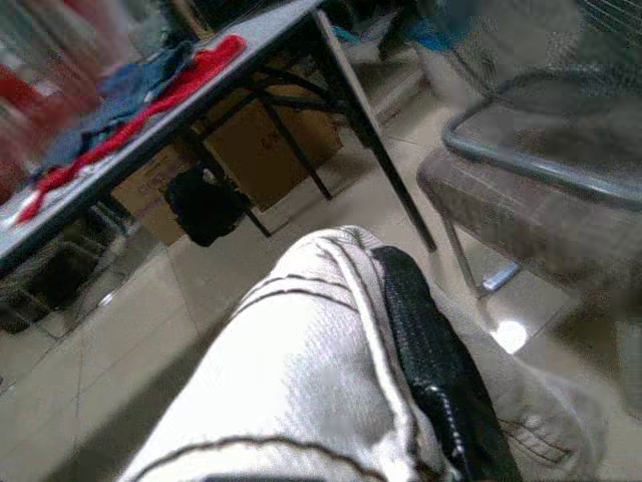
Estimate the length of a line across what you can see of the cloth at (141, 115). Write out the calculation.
Physical size ~ 51.9 cm
Endpoints: (21, 213), (240, 37)
Size in the image = sqrt((240 - 21)**2 + (213 - 37)**2) = 281 px
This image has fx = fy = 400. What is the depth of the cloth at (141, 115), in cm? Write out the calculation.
Depth = focal length * physical size / size in the image = 400 * 51.9 / 281 = 73.9 cm
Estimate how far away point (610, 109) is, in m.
0.553
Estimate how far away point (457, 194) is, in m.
0.642
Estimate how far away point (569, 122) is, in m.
0.580
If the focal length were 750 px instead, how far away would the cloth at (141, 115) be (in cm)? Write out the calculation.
Depth = focal length * physical size / size in the image = 750 * 51.9 / 281 = 138.5 cm
